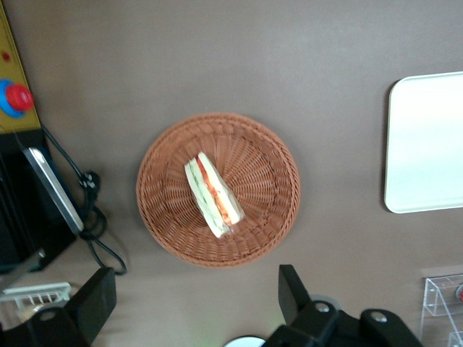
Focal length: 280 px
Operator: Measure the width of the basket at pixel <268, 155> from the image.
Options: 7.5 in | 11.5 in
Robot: 11.5 in
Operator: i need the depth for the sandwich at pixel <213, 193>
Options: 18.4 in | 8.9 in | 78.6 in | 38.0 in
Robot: 18.4 in
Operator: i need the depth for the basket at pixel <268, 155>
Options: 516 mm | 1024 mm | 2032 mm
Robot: 516 mm
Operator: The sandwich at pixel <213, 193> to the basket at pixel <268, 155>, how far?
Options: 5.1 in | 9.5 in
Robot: 5.1 in
